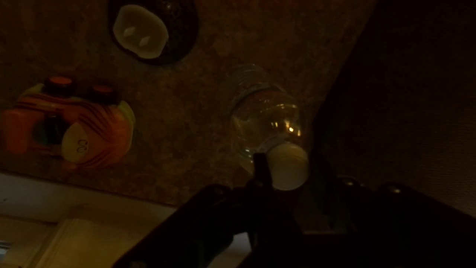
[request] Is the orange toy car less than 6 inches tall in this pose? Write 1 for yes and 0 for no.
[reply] 1
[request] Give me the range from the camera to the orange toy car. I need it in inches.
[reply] approximately 11 inches
